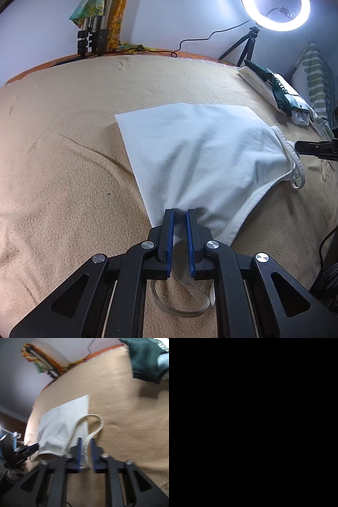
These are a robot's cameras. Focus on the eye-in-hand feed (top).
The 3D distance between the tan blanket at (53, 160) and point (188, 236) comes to 14.6 cm.
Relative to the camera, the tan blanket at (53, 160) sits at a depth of 13.3 cm.
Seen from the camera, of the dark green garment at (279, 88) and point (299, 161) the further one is the dark green garment at (279, 88).
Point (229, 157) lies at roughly 15.3 cm from the camera.
